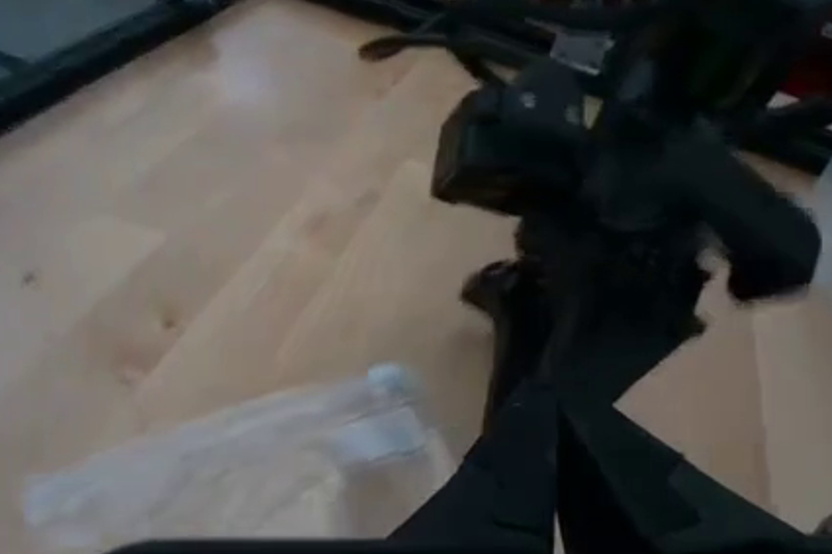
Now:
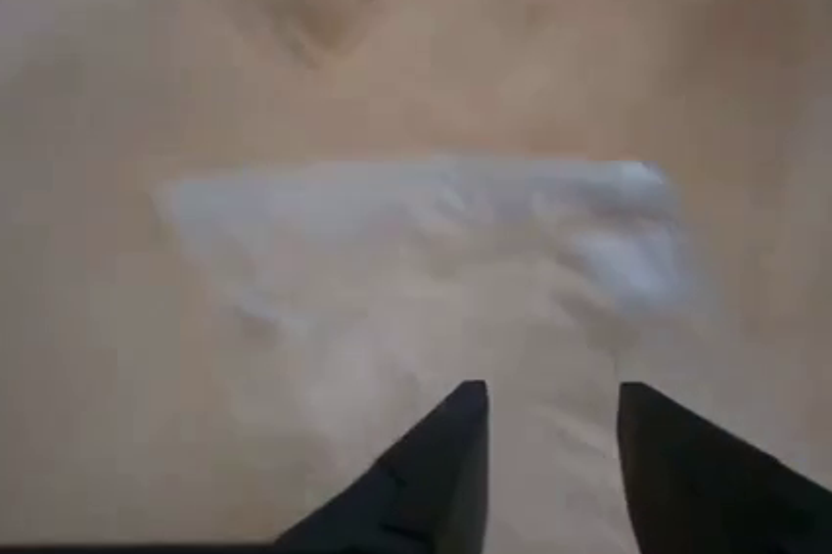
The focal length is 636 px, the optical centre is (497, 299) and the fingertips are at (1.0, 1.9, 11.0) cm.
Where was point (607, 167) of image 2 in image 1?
[361, 377]
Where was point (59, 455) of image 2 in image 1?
out of view
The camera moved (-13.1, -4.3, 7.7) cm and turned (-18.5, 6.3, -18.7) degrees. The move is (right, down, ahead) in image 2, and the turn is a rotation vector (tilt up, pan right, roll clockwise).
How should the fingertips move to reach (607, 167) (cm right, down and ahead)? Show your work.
Same point in image 1: (361, 377)
Lens distortion: small
With the camera's turn undone = (361, 377) rotated by (18.5, -6.3, 18.7) degrees = (298, 109)
Shift in x = 298 − 607 = -309 px
Pixels from centre = 298 − 497 = -199 px
Depth = (focal length × move right − pixels from centre × move ahead) / shift = (636 × (-13.1) − (-199) × 7.7) / (-309) = (-8331.6 − (-1532.3)) / (-309) = -6799.3 / (-309) = 22.0 cm
Right of the camera = (x − centre x) × depth / focal length = (607 − 497) × 22.0 / 636 = 3.8 cm
Down from the camera = (y − centre y) × depth / focal length = (167 − 299) × 22.0 / 636 = -4.6 cm
From the fingertips = (right, down, depth) − fingertips = (3.8, -4.6, 22.0) − (1.0, 1.9, 11.0) = (2.8, -6.5, 11.0) cm
Between the fingers? no
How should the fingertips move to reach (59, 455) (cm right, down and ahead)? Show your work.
Same point in image 1: out of view, so can't triangulate
Estimated depth ≈ 11.6 cm
Right of the camera = (x − centre x) × depth / focal length = (59 − 497) × 11.6 / 636 = -8.0 cm
Down from the camera = (y − centre y) × depth / focal length = (455 − 299) × 11.6 / 636 = 2.8 cm
From the fingertips = (right, down, depth) − fingertips = (-8.0, 2.8, 11.6) − (1.0, 1.9, 11.0) = (-9.0, 0.9, 0.6) cm
Between the fingers? no
